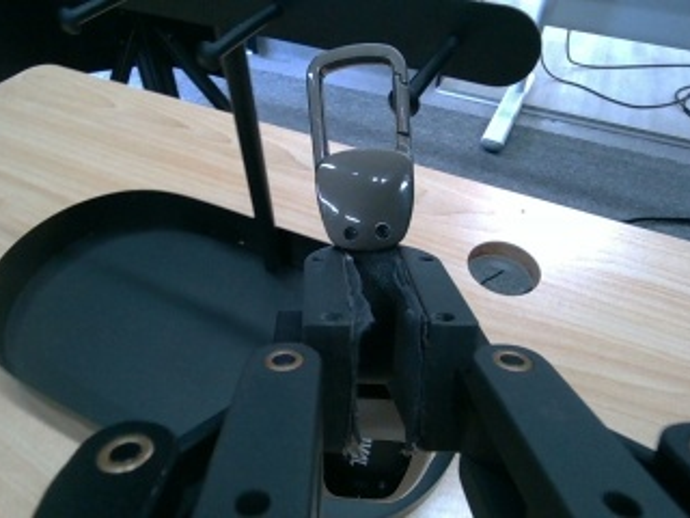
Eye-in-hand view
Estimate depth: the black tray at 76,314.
approx. 29.4 centimeters
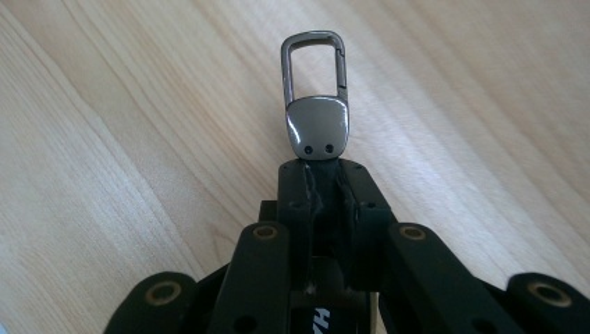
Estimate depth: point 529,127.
approx. 12.9 centimeters
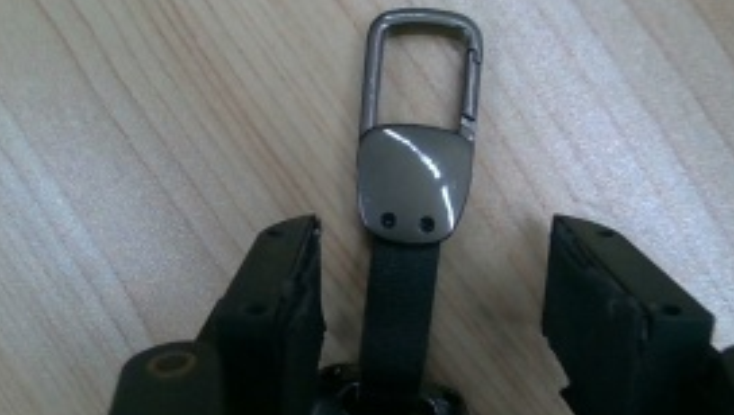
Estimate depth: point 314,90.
approx. 11.3 centimeters
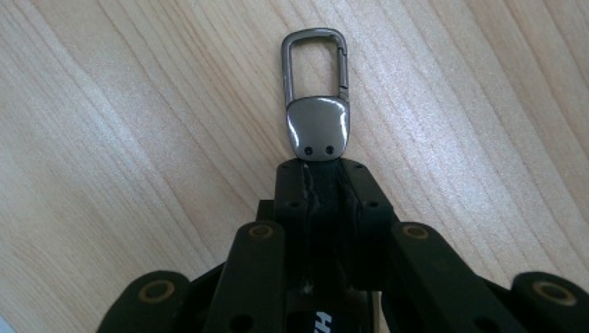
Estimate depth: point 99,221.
approx. 11.3 centimeters
